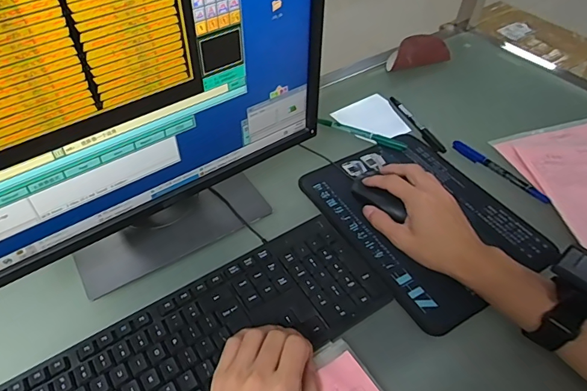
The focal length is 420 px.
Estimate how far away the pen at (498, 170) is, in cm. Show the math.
Edge pixels: (452, 143), (550, 203)
Physical span across the view ≈ 15.7 cm
Span in the image = sqrt((550 - 452)^2 + (203 - 143)^2) = 115 px
Depth = focal length * physical span / span in the image = 420 * 15.7 / 115 = 57.3 cm
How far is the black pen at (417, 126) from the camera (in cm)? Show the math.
Edge pixels: (389, 98), (444, 153)
Physical span across the view ≈ 11.9 cm
Span in the image = sqrt((444 - 389)^2 + (153 - 98)^2) = 78 px
Depth = focal length * physical span / span in the image = 420 * 11.9 / 78 = 64.1 cm
